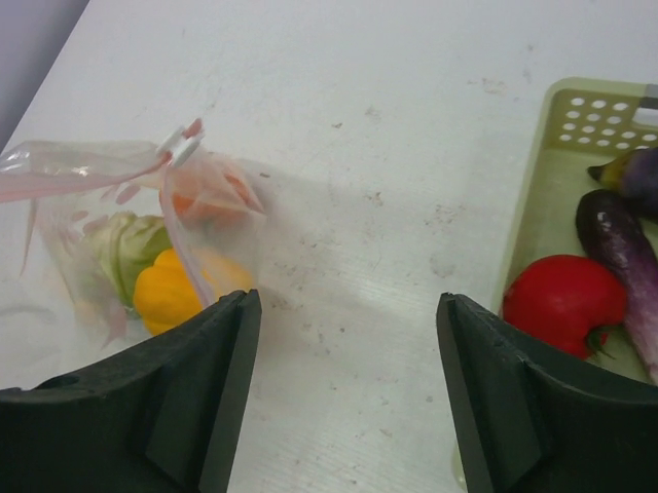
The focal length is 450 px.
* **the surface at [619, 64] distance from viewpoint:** 0.394 m
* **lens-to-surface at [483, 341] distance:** 0.098 m
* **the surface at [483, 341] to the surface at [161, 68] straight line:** 0.585 m
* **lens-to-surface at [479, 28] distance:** 0.452 m
